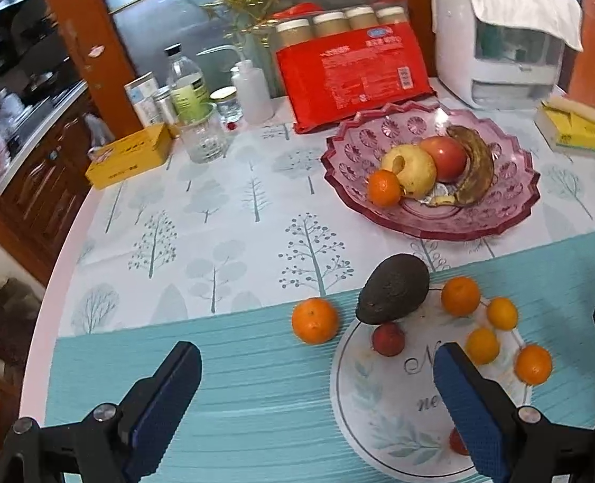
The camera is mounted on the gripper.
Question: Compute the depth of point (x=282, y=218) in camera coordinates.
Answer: 43.0 cm

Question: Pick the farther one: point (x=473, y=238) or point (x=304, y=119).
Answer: point (x=304, y=119)

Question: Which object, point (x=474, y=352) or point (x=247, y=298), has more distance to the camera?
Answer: point (x=247, y=298)

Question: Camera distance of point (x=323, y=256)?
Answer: 37.9 cm

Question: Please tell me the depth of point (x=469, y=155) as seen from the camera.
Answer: 38.3 cm

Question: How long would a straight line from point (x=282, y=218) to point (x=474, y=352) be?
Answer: 28.6 cm

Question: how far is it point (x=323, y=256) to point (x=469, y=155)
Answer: 24.2 cm

